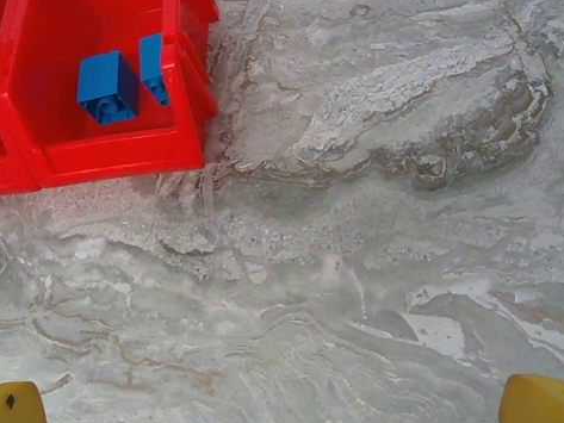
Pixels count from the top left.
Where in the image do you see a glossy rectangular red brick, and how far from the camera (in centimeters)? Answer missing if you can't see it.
missing
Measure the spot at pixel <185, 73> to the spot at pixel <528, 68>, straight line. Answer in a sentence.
Going straight from the spot at pixel <185, 73> to the spot at pixel <528, 68> covers 22 centimeters.
